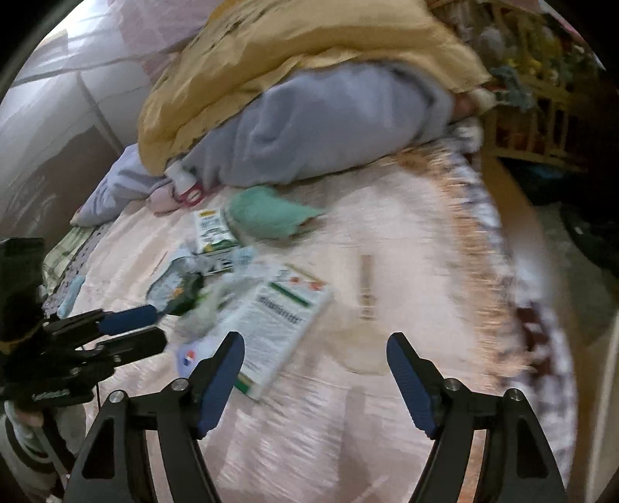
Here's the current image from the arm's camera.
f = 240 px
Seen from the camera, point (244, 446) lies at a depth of 0.143 m.
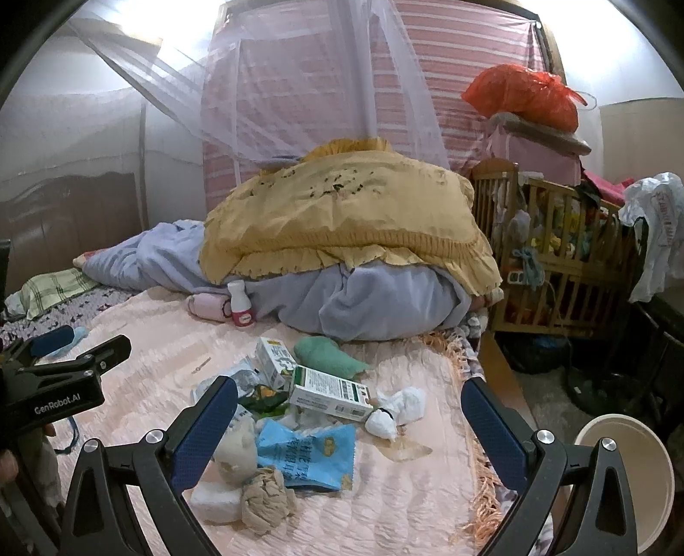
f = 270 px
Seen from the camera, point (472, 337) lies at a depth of 0.442 m.
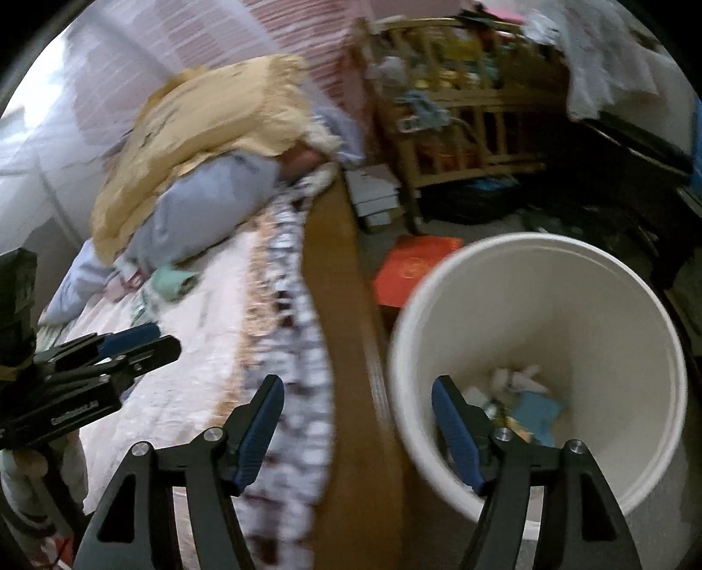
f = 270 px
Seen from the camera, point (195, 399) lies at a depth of 0.205 m.
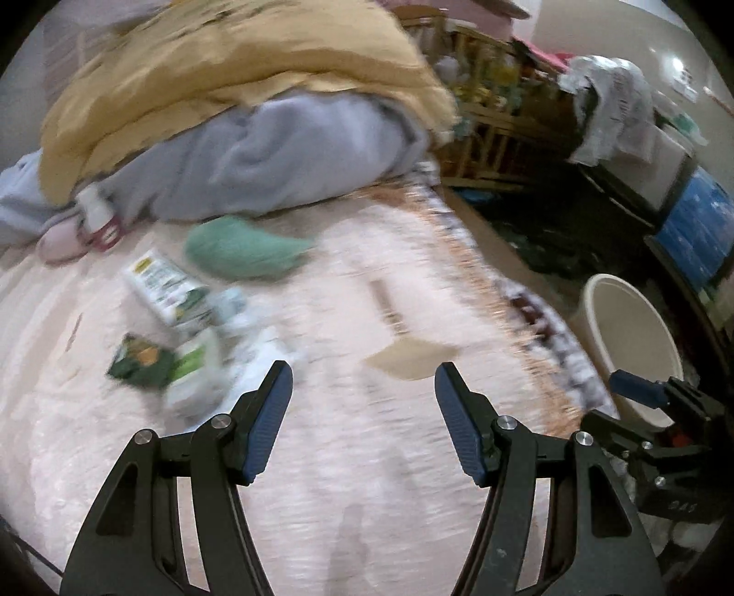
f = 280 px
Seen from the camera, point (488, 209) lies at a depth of 1.113 m.
